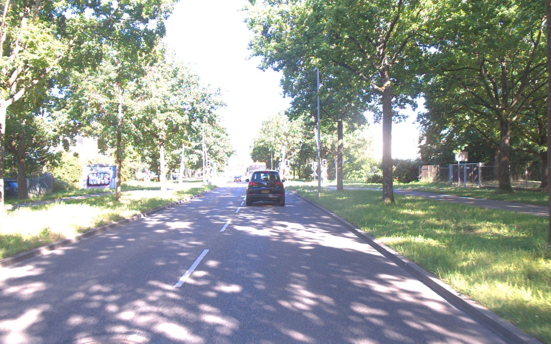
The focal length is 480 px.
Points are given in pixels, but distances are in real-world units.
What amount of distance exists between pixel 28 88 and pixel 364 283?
1142 centimetres

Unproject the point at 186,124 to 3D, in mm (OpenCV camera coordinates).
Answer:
(-7000, -3555, 38006)

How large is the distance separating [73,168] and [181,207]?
43549 mm

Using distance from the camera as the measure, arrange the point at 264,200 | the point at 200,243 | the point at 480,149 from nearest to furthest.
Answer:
1. the point at 200,243
2. the point at 264,200
3. the point at 480,149

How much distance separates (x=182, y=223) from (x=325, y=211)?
640 cm

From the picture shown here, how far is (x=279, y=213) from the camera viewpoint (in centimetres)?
1830

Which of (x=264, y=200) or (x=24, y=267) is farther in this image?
(x=264, y=200)

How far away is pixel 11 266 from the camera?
8.79m

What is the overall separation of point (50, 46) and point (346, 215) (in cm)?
967

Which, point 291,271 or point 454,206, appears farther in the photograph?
point 454,206

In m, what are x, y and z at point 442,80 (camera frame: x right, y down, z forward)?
(10.34, -5.40, 29.89)

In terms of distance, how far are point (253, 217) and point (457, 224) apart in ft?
22.0

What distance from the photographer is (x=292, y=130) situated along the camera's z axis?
241 ft

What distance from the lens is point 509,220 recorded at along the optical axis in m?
12.7

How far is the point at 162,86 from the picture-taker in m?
33.0

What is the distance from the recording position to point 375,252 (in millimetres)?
9584

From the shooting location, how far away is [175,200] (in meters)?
26.6

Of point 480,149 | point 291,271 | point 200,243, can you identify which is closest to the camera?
point 291,271

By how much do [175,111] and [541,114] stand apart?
909 inches

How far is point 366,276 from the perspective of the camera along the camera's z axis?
23.9 ft

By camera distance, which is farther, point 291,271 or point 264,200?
point 264,200

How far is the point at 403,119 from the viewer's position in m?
32.7

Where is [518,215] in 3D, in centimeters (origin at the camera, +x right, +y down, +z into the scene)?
(682, 118, 1353)
